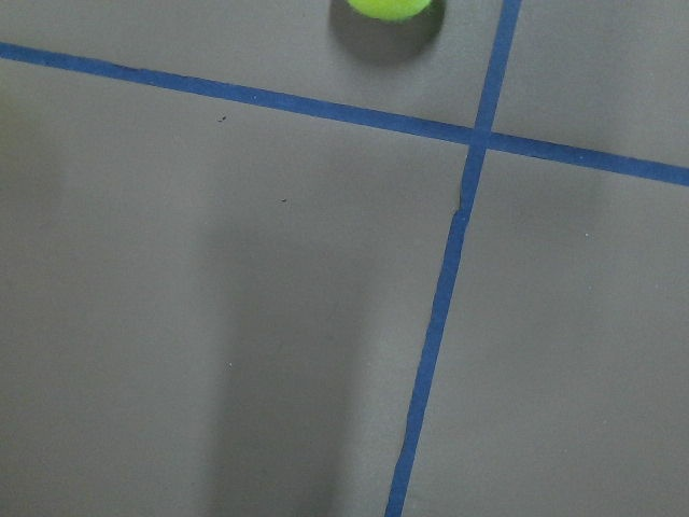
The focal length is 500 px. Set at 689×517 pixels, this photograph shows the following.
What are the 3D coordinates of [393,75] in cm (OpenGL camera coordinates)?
(2.9, 10.9, -30.1)

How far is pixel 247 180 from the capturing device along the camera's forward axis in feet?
1.037

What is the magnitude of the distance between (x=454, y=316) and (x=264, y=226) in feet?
0.431

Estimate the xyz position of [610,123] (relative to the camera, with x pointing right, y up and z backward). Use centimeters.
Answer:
(15.3, 7.7, -28.7)

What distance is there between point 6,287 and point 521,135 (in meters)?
0.353

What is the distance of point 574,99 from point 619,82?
0.026m

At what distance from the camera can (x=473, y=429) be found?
30.8cm

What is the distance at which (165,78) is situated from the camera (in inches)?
12.54

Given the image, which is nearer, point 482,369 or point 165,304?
point 482,369

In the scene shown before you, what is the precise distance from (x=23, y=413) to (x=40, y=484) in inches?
2.04

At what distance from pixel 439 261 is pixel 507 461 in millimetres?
130

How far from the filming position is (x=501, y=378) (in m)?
0.304

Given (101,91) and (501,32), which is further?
(101,91)

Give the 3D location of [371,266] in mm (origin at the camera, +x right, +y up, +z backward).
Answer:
(16, -6, -309)

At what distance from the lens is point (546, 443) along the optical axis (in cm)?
30.2

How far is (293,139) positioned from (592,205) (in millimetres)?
183

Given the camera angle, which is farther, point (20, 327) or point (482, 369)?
point (20, 327)

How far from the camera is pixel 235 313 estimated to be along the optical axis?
32.3cm

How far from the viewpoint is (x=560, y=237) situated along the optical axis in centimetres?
29.4

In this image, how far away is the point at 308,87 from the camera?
0.308 meters

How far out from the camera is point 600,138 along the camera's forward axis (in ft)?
0.946
